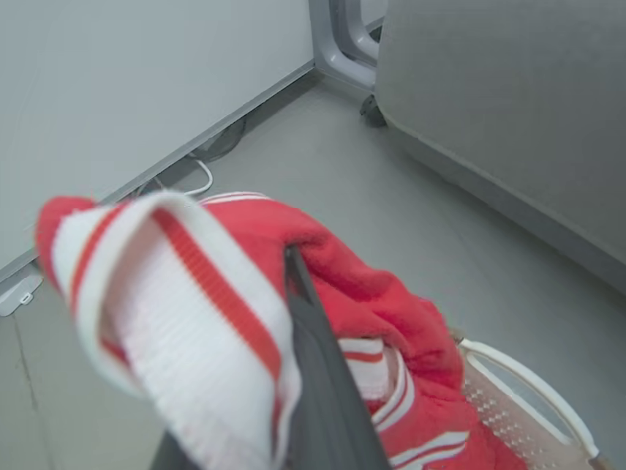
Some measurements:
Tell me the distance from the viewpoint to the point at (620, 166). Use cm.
Approximately 32.3 centimeters.
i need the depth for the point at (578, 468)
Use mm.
278 millimeters.
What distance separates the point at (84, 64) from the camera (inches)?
Looks like 16.7 inches.
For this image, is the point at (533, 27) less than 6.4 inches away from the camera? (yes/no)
no
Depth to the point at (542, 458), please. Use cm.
It's 30.9 centimeters away.
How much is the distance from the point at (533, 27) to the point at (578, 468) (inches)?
It comes to 14.1 inches.
